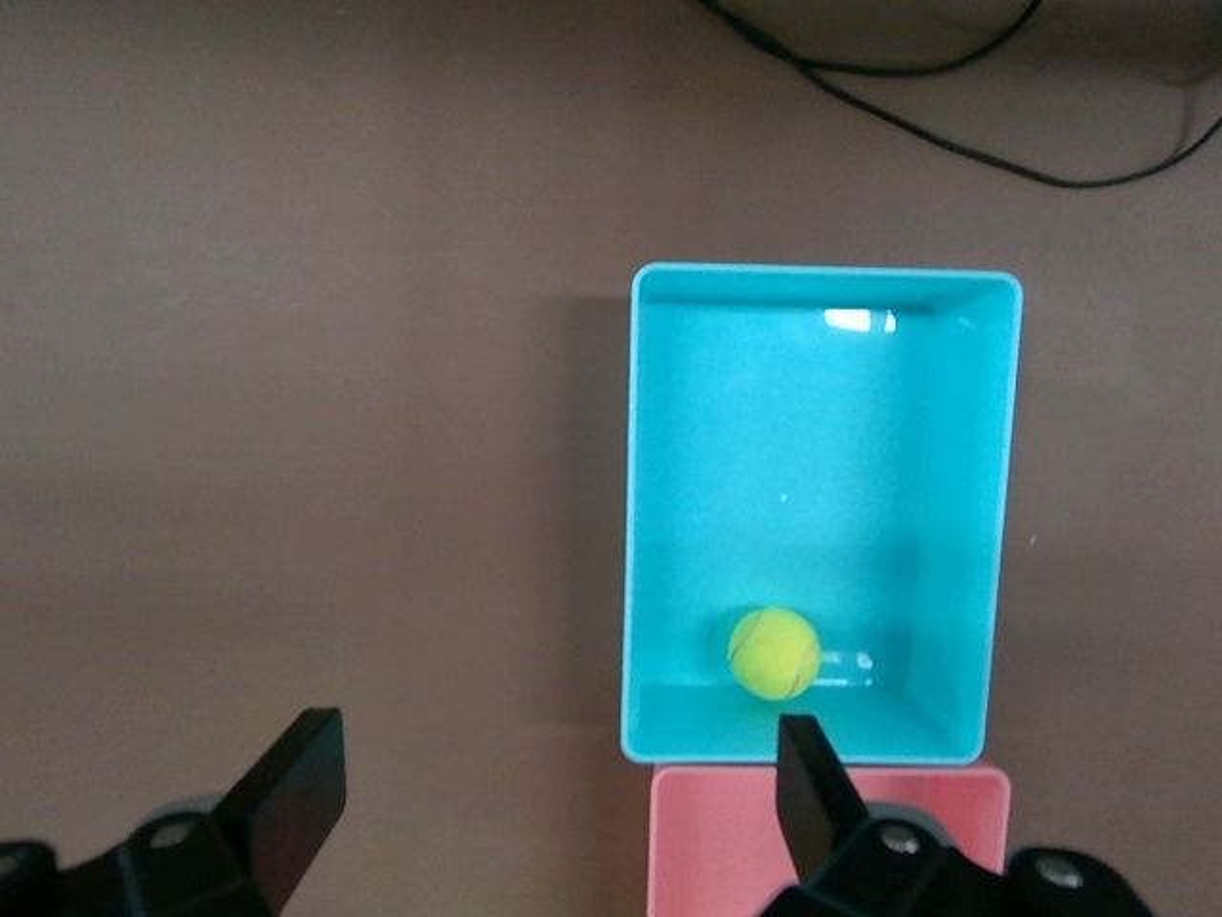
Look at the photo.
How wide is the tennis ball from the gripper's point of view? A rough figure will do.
7 centimeters

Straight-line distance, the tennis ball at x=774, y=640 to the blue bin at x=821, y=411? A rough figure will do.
17 centimeters

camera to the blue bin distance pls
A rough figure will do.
56 centimeters

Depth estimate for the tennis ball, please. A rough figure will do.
53 centimeters

